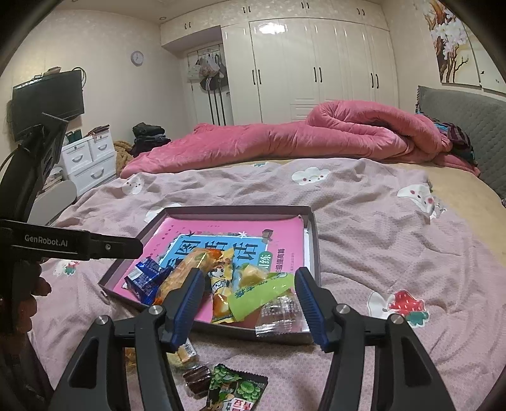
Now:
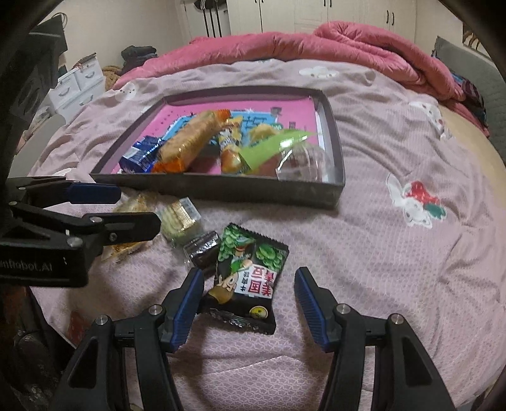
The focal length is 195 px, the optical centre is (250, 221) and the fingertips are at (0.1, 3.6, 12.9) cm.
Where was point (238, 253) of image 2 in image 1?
[224, 387]
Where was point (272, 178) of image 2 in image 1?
[253, 330]
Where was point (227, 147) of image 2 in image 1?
[218, 291]
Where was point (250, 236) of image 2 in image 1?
[235, 374]
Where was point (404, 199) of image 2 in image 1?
[386, 312]
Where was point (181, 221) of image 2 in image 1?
[180, 355]
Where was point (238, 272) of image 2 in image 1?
[223, 402]
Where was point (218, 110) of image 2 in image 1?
[211, 246]
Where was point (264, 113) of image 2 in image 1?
[256, 238]
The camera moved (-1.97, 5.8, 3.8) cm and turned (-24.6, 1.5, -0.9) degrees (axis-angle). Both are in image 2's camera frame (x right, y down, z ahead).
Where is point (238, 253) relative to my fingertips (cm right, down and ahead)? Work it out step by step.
In image 1: (224, 387)
Lens distortion: too large to triangulate
Depth ~ 12.9 cm
Right of the camera = (x - centre x) * depth / focal length = (238 - 250) * 12.9 / 195 = -0.8 cm
Down from the camera = (y - centre y) * depth / focal length = (253 - 221) * 12.9 / 195 = 2.1 cm
From the fingertips = (right, down, depth) - fingertips = (-0.8, 2.1, 12.9) - (0.1, 3.6, 12.9) = (-0.9, -1.5, 0.0) cm
Between the fingers? maybe
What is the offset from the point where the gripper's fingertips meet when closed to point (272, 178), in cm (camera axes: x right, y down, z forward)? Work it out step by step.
In image 1: (253, 330)
Lens distortion: too large to triangulate
Depth ~ 14.7 cm
Right of the camera = (x - centre x) * depth / focal length = (272 - 250) * 14.7 / 195 = 1.7 cm
Down from the camera = (y - centre y) * depth / focal length = (178 - 221) * 14.7 / 195 = -3.2 cm
From the fingertips = (right, down, depth) - fingertips = (1.7, -3.2, 14.7) - (0.1, 3.6, 12.9) = (1.6, -6.8, 1.8) cm
Between the fingers? no
